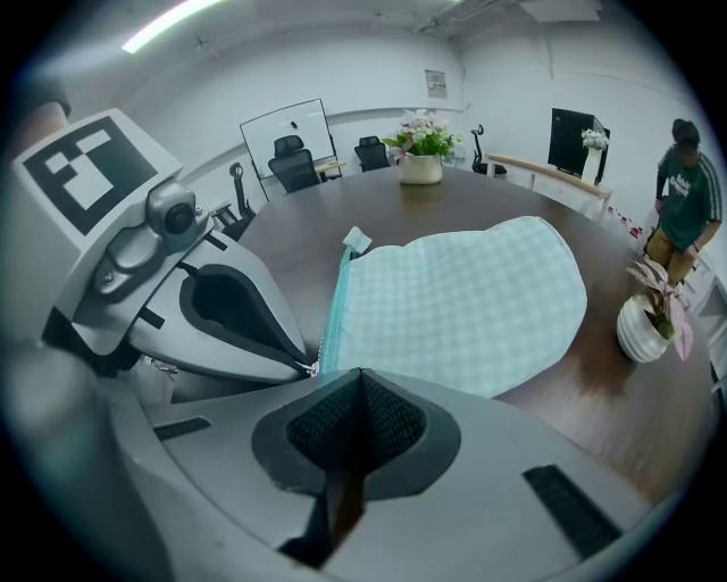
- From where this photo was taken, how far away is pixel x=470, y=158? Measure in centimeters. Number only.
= 271.2
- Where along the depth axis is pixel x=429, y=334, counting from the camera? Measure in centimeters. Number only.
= 12.4
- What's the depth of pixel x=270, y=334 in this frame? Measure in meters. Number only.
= 0.103
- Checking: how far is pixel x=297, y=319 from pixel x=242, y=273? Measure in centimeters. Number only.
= 7.4
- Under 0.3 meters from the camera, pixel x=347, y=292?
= Yes.
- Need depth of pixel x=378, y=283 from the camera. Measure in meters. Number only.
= 0.157
